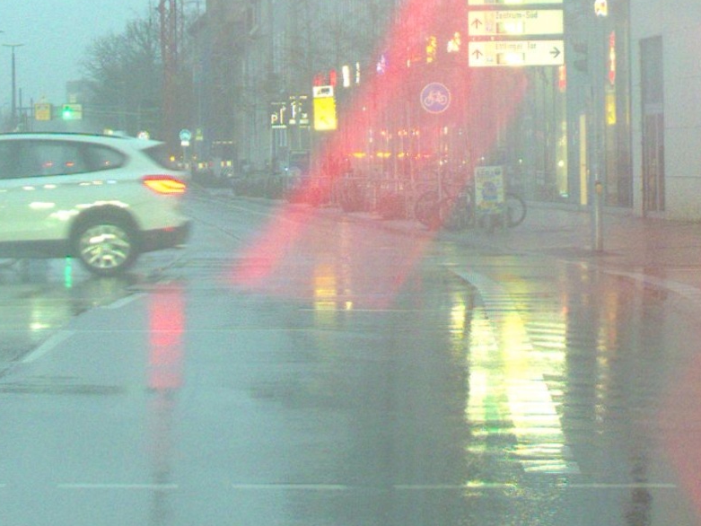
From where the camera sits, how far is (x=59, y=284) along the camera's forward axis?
112ft

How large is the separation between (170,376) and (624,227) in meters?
24.0

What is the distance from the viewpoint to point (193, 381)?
3415cm

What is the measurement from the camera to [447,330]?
188ft

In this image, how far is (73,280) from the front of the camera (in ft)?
112

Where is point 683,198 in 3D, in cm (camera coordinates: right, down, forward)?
(613, -117, 5681)

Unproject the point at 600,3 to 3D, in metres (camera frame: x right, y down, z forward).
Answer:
(4.62, -4.75, 56.68)

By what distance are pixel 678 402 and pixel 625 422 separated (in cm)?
104

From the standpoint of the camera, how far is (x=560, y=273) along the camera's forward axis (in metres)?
57.1

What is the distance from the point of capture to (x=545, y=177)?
5696 cm

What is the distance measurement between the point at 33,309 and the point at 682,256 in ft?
81.6

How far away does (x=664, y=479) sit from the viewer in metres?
56.8

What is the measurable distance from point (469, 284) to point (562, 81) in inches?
162

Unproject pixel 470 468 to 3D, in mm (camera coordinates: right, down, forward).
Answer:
(2206, 3759, 56883)

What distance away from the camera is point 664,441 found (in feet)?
186

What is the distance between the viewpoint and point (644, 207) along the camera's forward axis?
186 ft

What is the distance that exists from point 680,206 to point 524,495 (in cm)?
600
